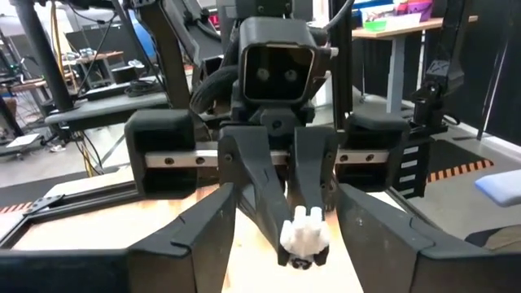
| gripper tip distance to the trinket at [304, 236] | 2 cm |
